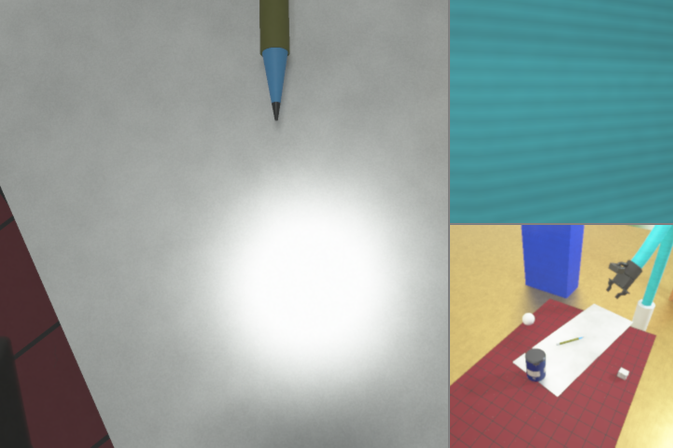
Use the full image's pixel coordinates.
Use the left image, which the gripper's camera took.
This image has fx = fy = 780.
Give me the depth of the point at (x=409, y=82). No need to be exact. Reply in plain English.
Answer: Looks like 311 millimetres.
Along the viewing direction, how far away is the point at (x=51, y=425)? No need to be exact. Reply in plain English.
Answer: About 301 millimetres.
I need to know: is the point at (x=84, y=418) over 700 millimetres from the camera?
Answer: no
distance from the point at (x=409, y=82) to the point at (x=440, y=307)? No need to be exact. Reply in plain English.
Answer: ~92 millimetres
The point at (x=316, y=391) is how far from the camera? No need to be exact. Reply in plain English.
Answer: Close to 289 millimetres.
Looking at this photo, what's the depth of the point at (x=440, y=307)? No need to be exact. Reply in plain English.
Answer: About 290 millimetres from the camera.
